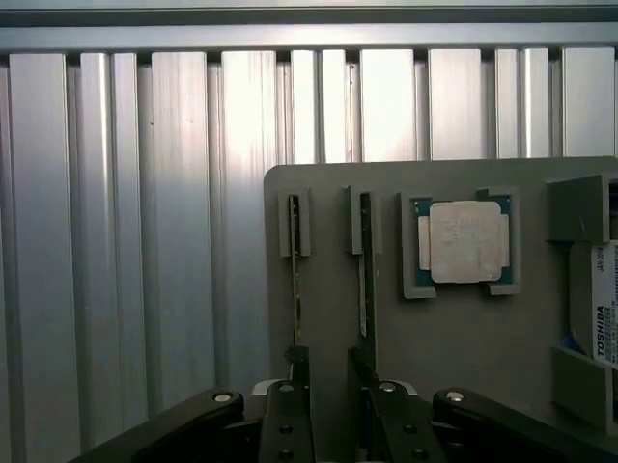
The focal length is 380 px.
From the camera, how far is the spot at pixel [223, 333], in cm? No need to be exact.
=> 22
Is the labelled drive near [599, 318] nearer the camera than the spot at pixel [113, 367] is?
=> yes
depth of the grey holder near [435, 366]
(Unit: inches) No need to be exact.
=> 8
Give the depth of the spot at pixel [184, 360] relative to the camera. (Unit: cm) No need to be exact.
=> 22
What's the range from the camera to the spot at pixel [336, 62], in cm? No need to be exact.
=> 22
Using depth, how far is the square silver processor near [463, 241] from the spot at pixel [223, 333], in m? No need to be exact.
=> 0.14
